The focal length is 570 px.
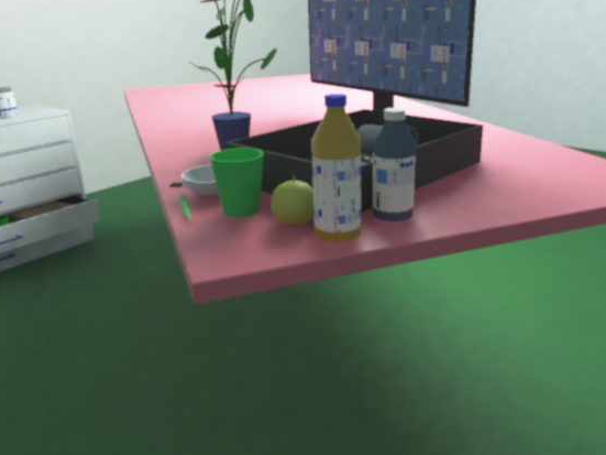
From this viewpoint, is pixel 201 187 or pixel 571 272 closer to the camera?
pixel 201 187

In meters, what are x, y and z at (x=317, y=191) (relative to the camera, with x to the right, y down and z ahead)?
(0.020, -0.050, 0.779)

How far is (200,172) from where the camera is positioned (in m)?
1.046

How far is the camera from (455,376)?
63.72 inches

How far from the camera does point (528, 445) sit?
1364mm

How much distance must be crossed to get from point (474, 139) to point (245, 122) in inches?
19.04

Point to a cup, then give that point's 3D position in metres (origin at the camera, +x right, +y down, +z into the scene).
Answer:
[239,181], at (-0.097, -0.070, 0.862)

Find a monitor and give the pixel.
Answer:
(394, 26)

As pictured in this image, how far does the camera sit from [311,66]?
1609 mm

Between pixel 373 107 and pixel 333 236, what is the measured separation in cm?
75.3

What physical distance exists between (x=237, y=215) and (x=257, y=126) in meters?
0.687

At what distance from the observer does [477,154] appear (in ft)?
3.662

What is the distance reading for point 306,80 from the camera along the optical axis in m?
2.309

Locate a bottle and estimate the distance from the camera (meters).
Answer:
[394,169], 0.824 meters

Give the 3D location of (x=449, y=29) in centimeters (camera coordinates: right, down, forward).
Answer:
(30.8, -41.7, 118.8)

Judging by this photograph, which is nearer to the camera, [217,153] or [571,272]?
[217,153]

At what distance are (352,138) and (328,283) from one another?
1.457m

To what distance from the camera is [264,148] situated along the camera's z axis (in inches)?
43.74

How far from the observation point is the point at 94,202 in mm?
2467
